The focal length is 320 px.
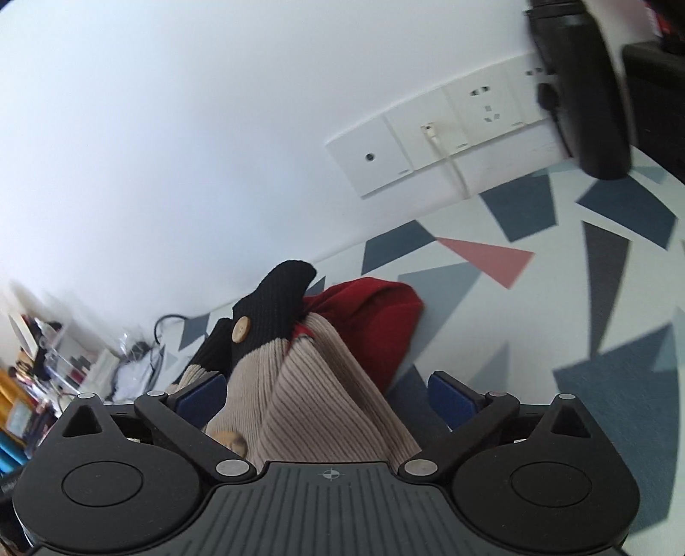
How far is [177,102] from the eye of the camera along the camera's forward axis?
1.123 feet

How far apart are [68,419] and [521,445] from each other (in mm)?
115

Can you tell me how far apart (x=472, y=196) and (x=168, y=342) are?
2.218 ft

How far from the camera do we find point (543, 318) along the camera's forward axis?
0.227 m

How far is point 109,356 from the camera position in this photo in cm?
82.7

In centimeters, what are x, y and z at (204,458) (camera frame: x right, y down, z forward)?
(-2.7, 3.5, 6.1)

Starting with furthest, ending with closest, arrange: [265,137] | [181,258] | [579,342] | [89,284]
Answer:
[89,284]
[181,258]
[265,137]
[579,342]

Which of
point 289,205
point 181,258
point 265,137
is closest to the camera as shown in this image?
point 265,137

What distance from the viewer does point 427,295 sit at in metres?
0.329

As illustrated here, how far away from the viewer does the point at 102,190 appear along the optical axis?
0.447 metres

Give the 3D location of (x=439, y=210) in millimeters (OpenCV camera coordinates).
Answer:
(154, -119, 416)

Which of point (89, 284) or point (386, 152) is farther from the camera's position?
point (89, 284)

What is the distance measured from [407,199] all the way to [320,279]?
169 millimetres

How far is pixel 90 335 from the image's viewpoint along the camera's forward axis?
778 mm

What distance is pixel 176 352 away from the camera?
0.622 m

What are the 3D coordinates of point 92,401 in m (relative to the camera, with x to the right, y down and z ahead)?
(-0.070, 0.031, 0.074)

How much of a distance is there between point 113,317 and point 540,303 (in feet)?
2.802

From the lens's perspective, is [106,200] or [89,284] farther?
[89,284]

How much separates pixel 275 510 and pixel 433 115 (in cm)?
40.4

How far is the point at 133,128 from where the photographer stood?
14.55 inches

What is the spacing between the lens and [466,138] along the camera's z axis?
342 millimetres

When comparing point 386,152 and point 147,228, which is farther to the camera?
point 147,228

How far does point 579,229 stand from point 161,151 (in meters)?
0.538
